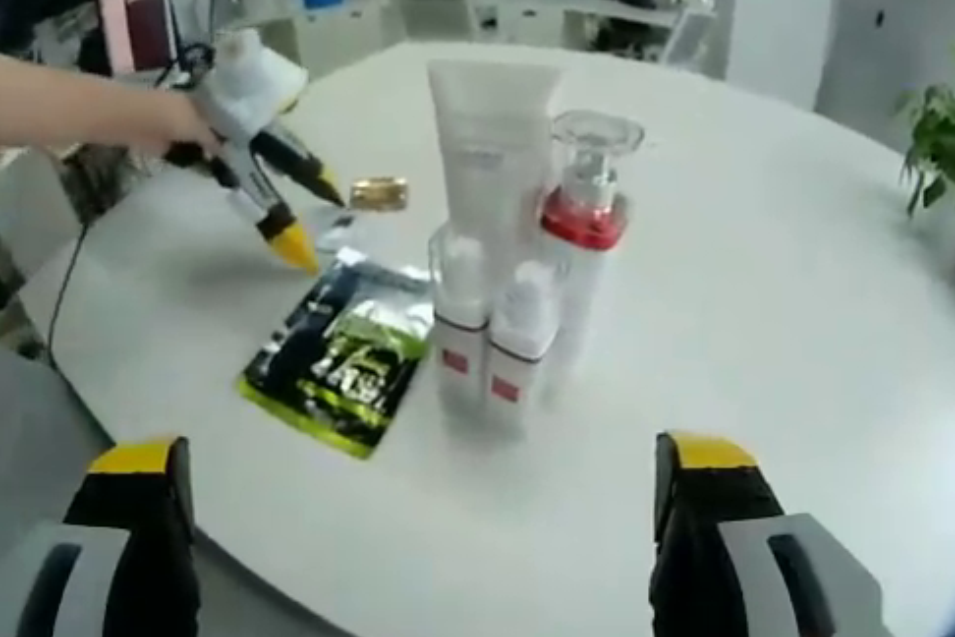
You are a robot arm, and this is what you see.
Query: Could you tell me the width of the white bottle at <521, 325>? Report lengths in cm. Reply in plain English.
Result: The real width of the white bottle at <521, 325> is roughly 2.7 centimeters.
